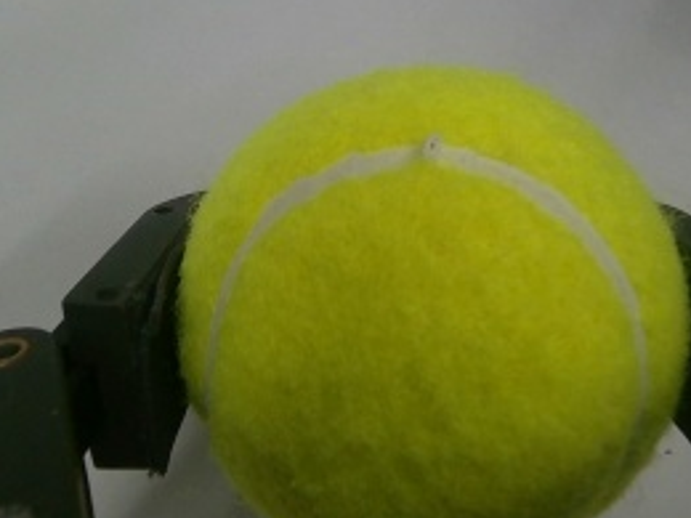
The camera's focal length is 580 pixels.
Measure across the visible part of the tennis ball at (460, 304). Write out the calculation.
Physical span ≈ 6.3 cm
Endpoints: (182, 304), (687, 304)
Apparent span = 687 - 182 = 505 px
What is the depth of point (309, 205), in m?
0.063
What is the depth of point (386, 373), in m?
0.060
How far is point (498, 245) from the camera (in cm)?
6.1
